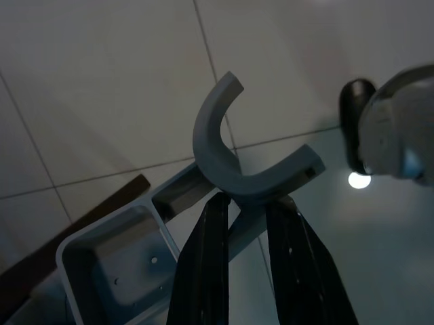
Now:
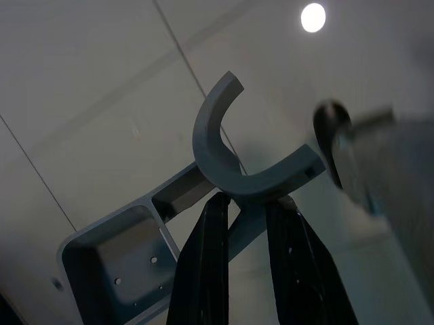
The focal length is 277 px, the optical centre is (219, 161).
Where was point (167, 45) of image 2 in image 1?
out of view
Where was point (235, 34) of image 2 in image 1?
out of view
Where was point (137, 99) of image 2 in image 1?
out of view
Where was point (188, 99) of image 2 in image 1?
out of view
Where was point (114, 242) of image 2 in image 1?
moved
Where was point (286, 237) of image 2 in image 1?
on the gripper
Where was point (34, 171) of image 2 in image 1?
out of view
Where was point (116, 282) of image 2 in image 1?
moved
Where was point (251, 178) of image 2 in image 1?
on the gripper
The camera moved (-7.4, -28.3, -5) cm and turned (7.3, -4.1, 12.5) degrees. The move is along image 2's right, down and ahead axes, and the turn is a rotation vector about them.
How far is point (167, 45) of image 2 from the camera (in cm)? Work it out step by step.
Same point in image 1: out of view, so can't triangulate
Estimated depth: about 61.0 cm
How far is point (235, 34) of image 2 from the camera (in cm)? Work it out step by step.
Same point in image 1: out of view, so can't triangulate
Estimated depth: about 57.6 cm
